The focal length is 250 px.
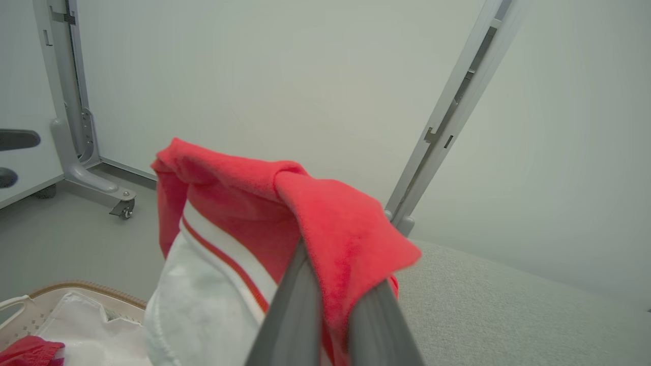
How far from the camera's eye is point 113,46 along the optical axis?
2.059ft

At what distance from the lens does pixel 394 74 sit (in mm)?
562

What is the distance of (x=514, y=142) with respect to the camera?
1.891 ft

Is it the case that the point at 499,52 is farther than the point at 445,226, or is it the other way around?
the point at 445,226

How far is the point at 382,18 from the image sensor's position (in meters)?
0.511

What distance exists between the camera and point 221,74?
2.040 ft

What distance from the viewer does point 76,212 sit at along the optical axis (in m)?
0.705

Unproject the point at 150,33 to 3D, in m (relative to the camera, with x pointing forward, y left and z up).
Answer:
(0.597, 0.447, 0.427)

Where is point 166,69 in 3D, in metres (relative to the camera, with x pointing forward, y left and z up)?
(0.638, 0.428, 0.351)

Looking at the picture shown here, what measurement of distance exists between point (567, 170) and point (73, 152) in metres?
1.332

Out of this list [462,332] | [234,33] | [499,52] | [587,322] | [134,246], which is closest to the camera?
[462,332]

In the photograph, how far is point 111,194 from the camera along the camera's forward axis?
2.344 feet

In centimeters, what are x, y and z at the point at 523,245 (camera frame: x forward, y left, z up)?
(70.6, -57.2, -12.7)

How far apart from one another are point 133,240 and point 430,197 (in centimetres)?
85.1

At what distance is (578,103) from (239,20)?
77.8 centimetres

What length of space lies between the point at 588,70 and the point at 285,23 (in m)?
0.649

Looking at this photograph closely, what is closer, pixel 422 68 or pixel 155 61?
pixel 422 68

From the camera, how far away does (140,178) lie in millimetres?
883

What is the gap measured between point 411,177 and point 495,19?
14.72 inches

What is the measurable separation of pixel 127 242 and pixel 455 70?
0.946 meters

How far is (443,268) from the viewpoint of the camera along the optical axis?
0.393 m

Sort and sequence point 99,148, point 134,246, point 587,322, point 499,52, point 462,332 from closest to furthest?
point 462,332
point 587,322
point 499,52
point 134,246
point 99,148

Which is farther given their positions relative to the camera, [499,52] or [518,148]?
[518,148]
